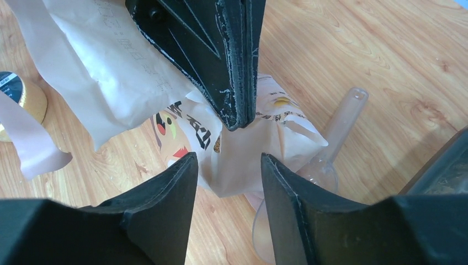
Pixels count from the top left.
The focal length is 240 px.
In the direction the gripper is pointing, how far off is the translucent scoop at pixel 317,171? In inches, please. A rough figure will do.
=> 2 inches.
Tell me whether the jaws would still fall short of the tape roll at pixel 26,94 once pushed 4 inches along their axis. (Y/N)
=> Y.
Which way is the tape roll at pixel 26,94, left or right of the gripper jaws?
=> Hmm, left.
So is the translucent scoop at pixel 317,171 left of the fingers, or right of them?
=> Confirmed: right.
